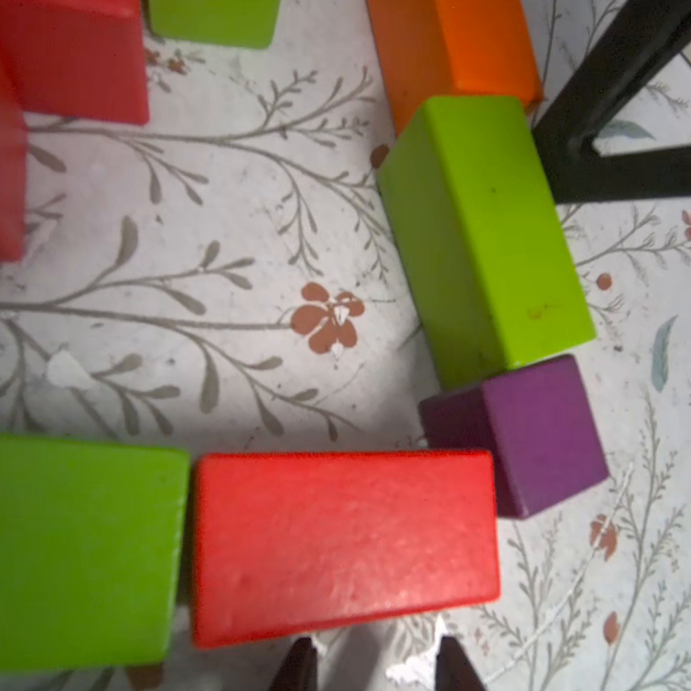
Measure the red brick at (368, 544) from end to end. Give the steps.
Actual size ≈ 5.7 cm
Edge pixels: (193, 552), (497, 539)
Size in pixels = √((497 − 193)² + (552 − 539)²) = 304 px
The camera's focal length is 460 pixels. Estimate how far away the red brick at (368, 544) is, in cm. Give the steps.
Distance = focal length × actual size / size in pixels = 460 × 5.7 / 304 = 8.6 cm
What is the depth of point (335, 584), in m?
0.078
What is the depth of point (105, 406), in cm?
9.4
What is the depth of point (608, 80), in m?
0.102
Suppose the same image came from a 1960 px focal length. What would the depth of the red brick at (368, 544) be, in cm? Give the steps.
Distance = focal length × actual size / size in pixels = 1960 × 5.7 / 304 = 36.8 cm
